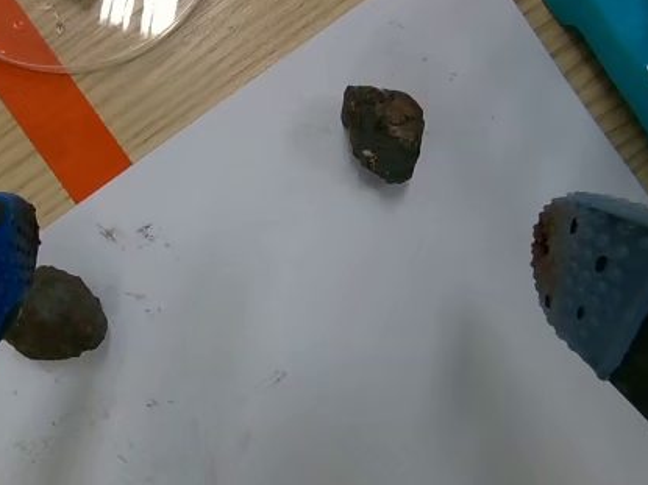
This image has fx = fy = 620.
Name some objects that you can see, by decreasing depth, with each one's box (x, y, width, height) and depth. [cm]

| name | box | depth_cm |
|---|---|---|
| dark brown rock | [6, 267, 102, 93] | 15.8 |
| dark brown rock | [342, 86, 83, 98] | 15.7 |

